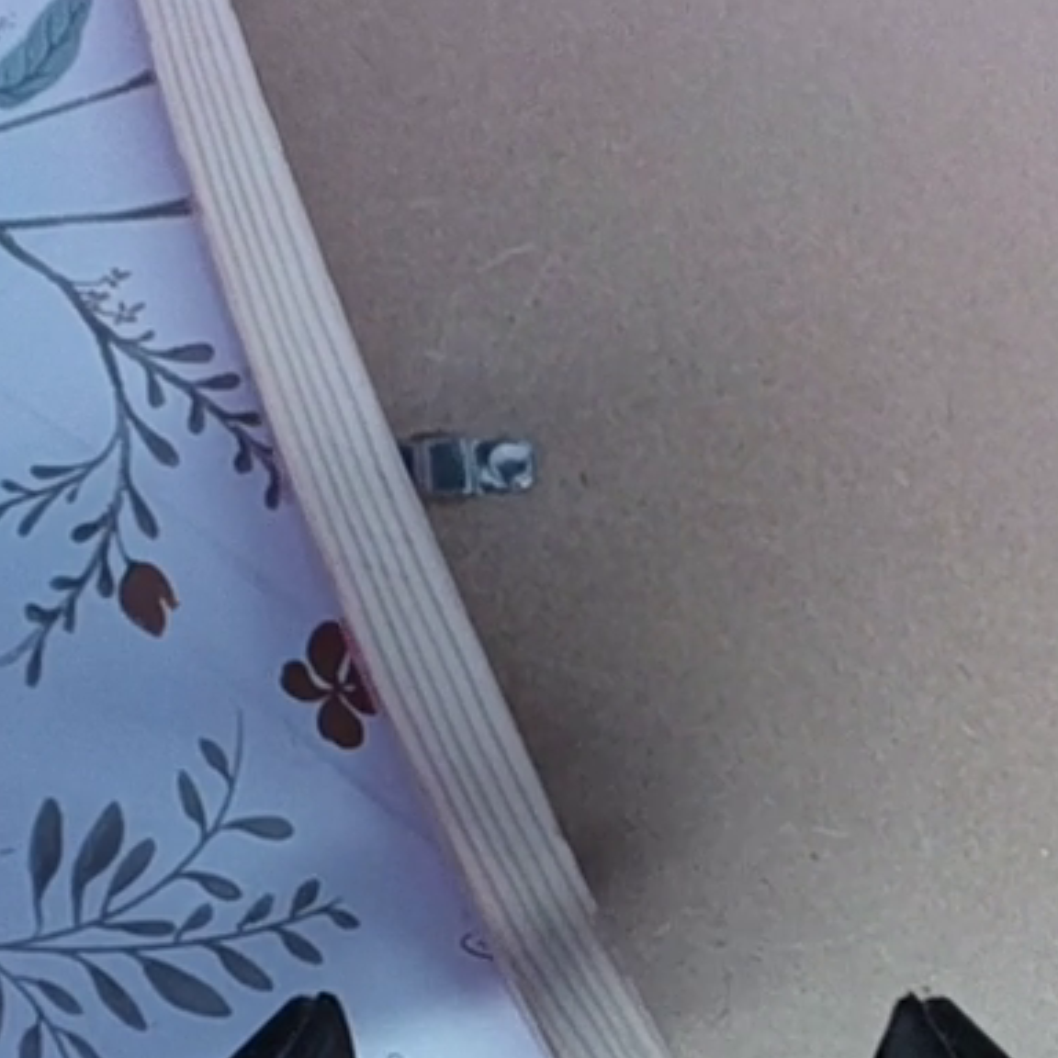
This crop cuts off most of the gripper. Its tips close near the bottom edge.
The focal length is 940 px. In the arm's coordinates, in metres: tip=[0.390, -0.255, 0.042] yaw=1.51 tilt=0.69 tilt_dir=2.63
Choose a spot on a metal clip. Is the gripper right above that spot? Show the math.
Metal clip: pixel (450, 464)
Where the gripper would land: (541, 976)
Gap right in the image ~ -0.013 m
Gap up in the image ~ 0.074 m
Image right, in the arm's axes = (cos(yaw), sin(yaw)) = (cos(1.51), sin(1.51)) = (0.061, 0.998)
Image up, in the arm's axes = (-sin(yaw), cos(yaw)) = (-0.998, 0.061)
Move = gap right * image right + gap up * image up = -0.013 * (0.061, 0.998) + 0.074 * (-0.998, 0.061) = (-0.075, -0.008) m
New position = tip + move = (0.390, -0.255) + (-0.075, -0.008) = (0.315, -0.263) m
Length of the move = sqrt((-0.075)**2 + (-0.008)**2) = 0.075 m
Lined up (within 0.02 m)? 0.075 >= 0.02, so no
